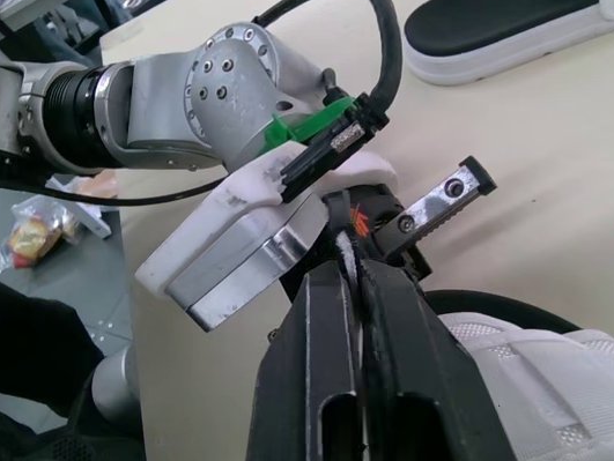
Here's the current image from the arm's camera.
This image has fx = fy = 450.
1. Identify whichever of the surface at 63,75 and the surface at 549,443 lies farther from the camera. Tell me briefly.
The surface at 63,75 is the more distant one.
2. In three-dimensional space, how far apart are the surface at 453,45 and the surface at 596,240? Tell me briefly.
roughly 0.156 m
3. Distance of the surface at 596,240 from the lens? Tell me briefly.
It's 0.206 m away.
